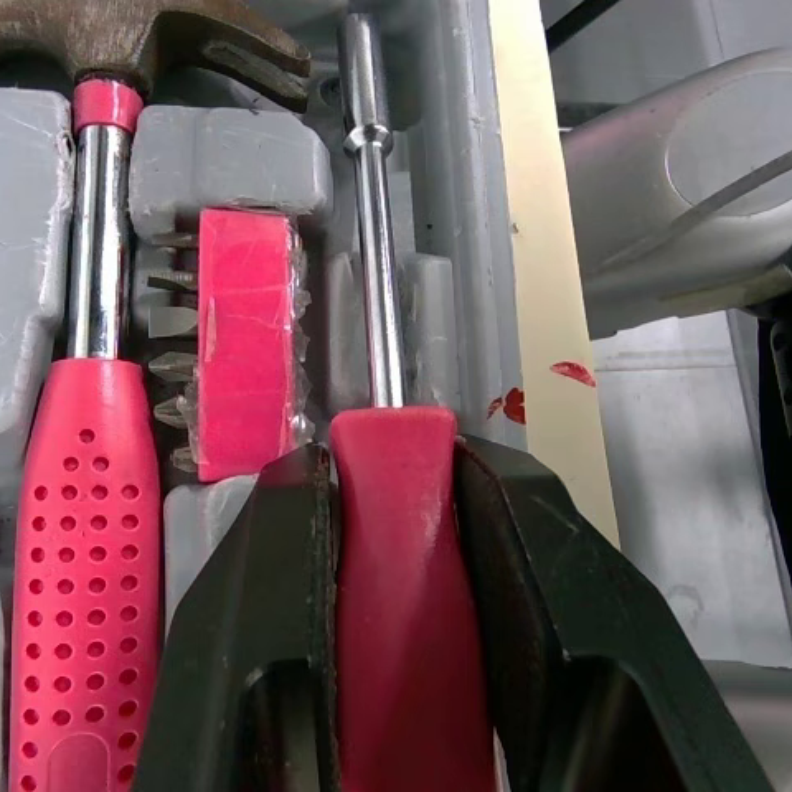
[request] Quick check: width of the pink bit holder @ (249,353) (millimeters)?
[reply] 15 millimeters
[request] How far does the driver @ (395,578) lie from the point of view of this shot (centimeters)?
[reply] 8.1 centimeters
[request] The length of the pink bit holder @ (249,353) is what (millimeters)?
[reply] 45 millimeters
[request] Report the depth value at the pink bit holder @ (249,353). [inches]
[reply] 4.2 inches
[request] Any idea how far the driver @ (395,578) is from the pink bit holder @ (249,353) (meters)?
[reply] 0.045 meters
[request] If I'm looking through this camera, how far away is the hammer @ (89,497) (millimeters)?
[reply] 98 millimeters
